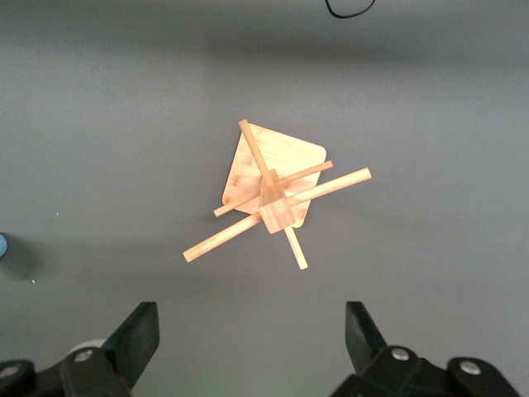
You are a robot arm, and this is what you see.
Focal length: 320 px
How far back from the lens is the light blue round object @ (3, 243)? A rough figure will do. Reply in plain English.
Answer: I'd estimate 24 inches.
